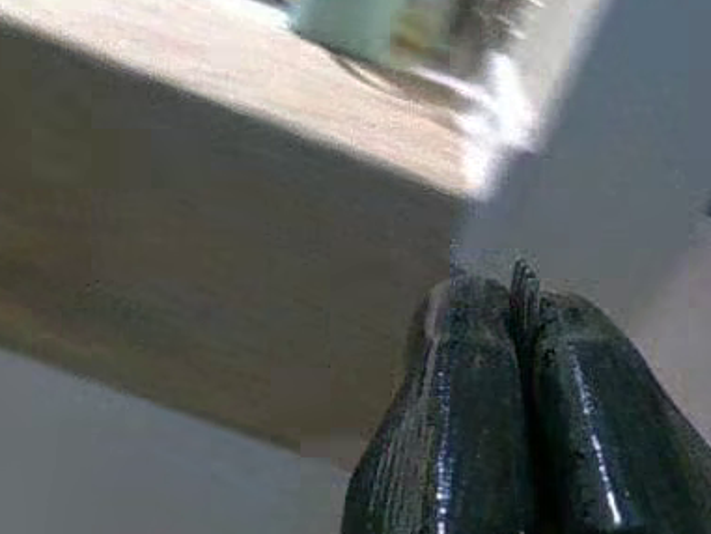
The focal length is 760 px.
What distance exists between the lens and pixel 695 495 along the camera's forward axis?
0.191ft

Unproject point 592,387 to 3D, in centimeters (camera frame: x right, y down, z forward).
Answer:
(2.2, 1.1, 6.7)

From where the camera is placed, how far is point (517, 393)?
71 mm

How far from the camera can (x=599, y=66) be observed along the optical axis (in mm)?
319

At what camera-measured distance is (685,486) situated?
59mm

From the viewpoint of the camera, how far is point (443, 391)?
0.068m

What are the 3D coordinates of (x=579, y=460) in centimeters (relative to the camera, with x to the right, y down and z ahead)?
(1.9, 1.6, 6.2)

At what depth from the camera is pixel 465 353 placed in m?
0.072

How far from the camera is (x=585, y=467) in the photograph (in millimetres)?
61

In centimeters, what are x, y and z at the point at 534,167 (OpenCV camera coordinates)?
(8.3, -4.6, 34.2)

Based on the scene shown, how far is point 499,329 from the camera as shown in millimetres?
78

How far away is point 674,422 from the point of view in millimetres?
65
